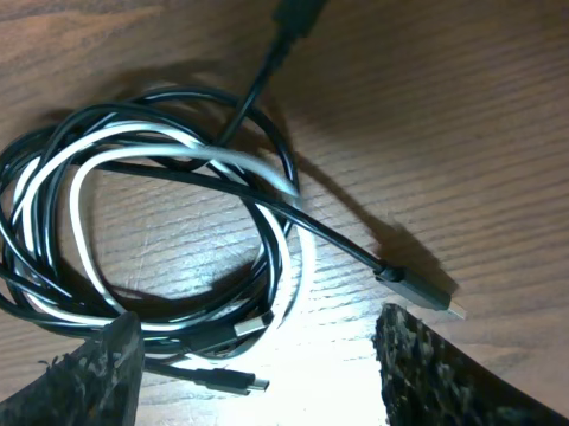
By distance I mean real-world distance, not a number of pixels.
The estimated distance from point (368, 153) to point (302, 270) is 0.056 meters.
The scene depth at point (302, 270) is 0.169 meters.
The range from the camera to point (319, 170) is 0.160 meters.
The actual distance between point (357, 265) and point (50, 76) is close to 0.152 meters.
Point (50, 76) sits 0.150 meters from the camera.
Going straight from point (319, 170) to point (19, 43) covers 0.134 meters.
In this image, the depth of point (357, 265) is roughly 0.169 meters.
